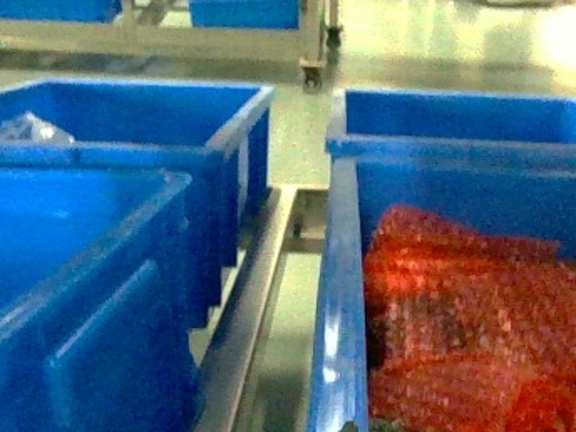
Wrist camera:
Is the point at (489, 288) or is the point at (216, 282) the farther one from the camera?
the point at (216, 282)

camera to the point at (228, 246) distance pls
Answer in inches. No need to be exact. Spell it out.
twenty-eight inches

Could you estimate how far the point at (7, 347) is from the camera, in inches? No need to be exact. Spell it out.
nine inches

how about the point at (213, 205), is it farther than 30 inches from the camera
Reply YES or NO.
NO

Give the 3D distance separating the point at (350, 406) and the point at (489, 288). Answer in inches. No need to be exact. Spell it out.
ten inches

